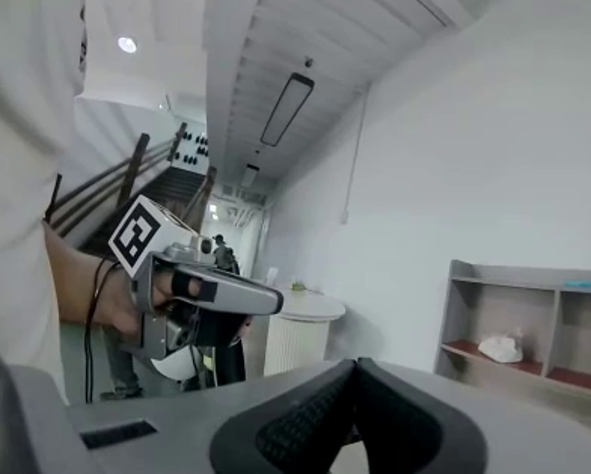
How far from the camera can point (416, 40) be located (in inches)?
45.13

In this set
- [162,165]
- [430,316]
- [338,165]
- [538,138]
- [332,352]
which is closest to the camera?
[538,138]

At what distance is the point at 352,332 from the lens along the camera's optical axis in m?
1.212

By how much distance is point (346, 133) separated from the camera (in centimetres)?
190.0

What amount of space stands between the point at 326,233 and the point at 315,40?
4.972 ft

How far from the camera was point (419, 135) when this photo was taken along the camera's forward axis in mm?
1001

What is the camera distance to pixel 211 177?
3930mm

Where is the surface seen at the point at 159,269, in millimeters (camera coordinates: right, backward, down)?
(-150, -243, 33)

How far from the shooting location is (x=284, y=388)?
8.0cm

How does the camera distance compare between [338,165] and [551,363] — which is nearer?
[551,363]

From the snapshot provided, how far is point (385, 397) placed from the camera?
0.078 meters

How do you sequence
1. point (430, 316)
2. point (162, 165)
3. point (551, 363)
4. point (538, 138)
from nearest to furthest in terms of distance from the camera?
point (551, 363) < point (538, 138) < point (430, 316) < point (162, 165)

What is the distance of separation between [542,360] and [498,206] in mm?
509

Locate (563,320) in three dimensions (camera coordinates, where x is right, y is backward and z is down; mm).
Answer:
(643, -285, 211)

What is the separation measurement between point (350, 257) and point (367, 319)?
0.427 meters

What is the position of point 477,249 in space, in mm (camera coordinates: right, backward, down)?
(610, -604, 39)

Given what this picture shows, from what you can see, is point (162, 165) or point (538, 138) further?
point (162, 165)

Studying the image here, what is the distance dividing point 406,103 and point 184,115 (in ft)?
18.552

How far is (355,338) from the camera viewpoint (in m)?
1.174

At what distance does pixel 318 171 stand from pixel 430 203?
1.612m

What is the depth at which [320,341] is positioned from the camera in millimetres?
1053

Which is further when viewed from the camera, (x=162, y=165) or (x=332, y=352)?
(x=162, y=165)

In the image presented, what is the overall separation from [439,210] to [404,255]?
0.872ft
